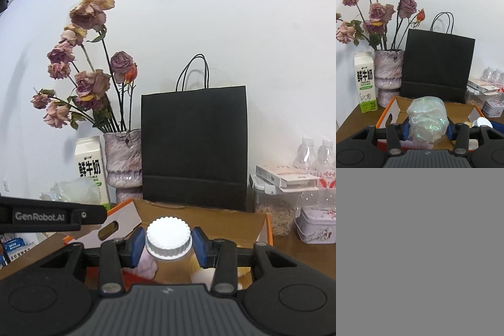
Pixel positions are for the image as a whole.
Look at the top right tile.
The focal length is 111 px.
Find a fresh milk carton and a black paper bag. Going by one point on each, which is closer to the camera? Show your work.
Fresh milk carton: at (365, 82), depth ≈ 35.5 cm
Black paper bag: at (438, 67), depth ≈ 39.8 cm
Depths: 35.5 < 39.8
Closer: fresh milk carton
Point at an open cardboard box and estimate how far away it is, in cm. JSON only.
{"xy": [458, 110], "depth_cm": 42.8}
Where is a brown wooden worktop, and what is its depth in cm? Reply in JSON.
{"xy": [354, 120], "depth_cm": 33.6}
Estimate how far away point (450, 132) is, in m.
0.106
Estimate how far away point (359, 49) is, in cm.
44.7
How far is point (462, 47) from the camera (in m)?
0.363
